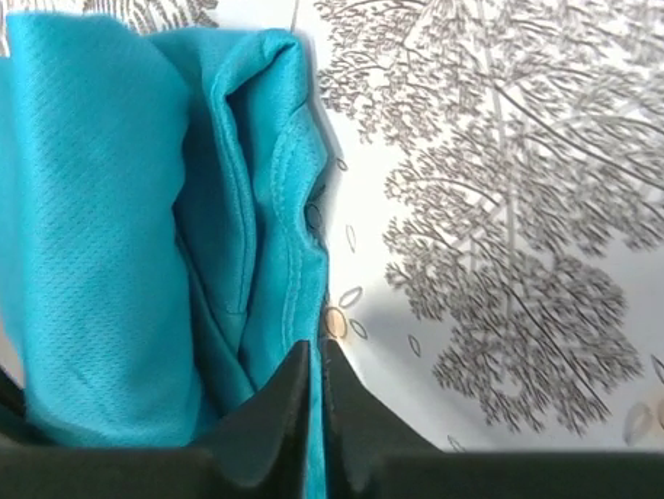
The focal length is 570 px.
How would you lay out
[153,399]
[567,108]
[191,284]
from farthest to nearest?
[191,284] > [153,399] > [567,108]

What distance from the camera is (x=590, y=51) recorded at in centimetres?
10.2

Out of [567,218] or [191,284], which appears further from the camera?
[191,284]

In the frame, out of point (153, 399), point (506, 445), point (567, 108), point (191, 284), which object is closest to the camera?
point (567, 108)

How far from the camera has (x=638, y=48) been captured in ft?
0.318

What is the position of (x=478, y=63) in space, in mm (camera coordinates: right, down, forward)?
(30, -38, 118)

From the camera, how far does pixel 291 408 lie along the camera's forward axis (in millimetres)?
96

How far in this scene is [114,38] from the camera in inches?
5.69

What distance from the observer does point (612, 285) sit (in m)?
0.109

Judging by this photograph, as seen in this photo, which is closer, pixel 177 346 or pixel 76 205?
pixel 76 205

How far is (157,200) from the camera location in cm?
15.5

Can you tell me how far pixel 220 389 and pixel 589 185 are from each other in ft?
0.447

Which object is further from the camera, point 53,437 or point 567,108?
point 53,437

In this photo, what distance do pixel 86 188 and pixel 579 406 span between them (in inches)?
4.91

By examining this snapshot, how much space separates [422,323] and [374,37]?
69mm

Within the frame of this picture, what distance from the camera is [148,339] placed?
155 mm

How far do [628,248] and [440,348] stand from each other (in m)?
0.052

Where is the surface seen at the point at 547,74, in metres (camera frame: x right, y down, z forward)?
(0.040, -0.032, 0.109)

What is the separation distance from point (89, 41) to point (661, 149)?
0.127m

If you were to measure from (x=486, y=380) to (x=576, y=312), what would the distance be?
1.15 inches

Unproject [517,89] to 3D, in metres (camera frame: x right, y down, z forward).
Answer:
(0.036, -0.031, 0.113)

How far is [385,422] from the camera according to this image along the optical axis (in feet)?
0.295

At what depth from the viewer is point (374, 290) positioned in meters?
0.153
